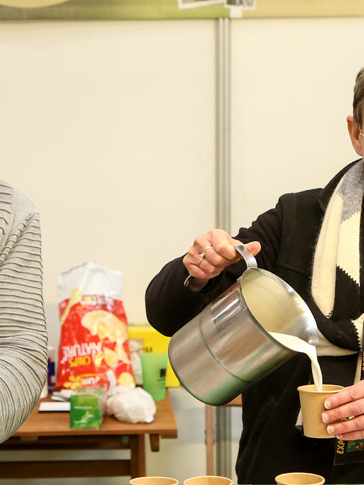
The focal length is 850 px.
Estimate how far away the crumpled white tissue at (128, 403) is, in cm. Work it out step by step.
Opposite edges: (106, 406), (156, 406)
Real span ≈ 16.5 cm
Span in pixels = 156 - 106 = 50 px
Depth = focal length · real span / span in pixels = 850 · 16.5 / 50 = 280.5 cm
